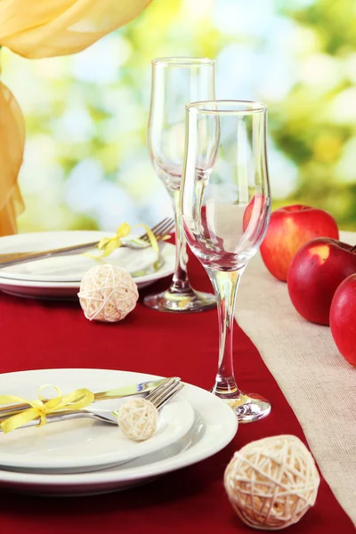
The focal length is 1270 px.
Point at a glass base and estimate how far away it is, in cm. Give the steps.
Location: (181, 302)
Edges: (143, 301), (215, 302)
Size in pixels = √((215 − 143)² + (302 − 301)²) = 72 px
Actual size ≈ 6.1 cm
Distance = focal length × actual size ÷ size in pixels = 1270 × 6.1 ÷ 72 = 107.6 cm
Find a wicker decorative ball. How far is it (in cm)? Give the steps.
Location: (271, 482)
Edges: (241, 519), (303, 444)
Size in pixels = √((303 − 241)² + (519 − 444)²) = 97 px
Actual size ≈ 5.4 cm
Distance = focal length × actual size ÷ size in pixels = 1270 × 5.4 ÷ 97 = 70.7 cm
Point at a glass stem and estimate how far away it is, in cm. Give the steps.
Location: (225, 328)
Edges: (225, 271), (225, 398)
Size in pixels = 398 − 271 = 127 px
Actual size ≈ 8.6 cm
Distance = focal length × actual size ÷ size in pixels = 1270 × 8.6 ÷ 127 = 86.0 cm
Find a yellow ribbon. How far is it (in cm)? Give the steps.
Location: (117, 241)
Edges: (84, 254), (168, 236)
Size in pixels = √((168 − 84)² + (254 − 236)²) = 86 px
Actual size ≈ 7.8 cm
Distance = focal length × actual size ÷ size in pixels = 1270 × 7.8 ÷ 86 = 115.2 cm
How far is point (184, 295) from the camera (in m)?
1.086
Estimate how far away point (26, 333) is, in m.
0.994
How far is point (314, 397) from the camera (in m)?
0.886
